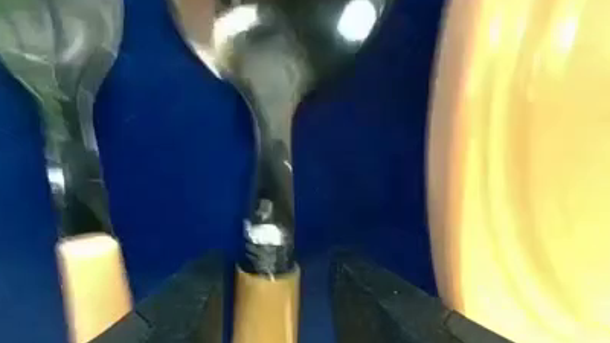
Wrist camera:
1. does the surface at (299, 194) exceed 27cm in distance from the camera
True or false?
False.
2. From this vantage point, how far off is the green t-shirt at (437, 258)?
I don't see the green t-shirt anywhere in the frame.
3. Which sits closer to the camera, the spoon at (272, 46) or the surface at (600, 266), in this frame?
The spoon at (272, 46) is nearer.
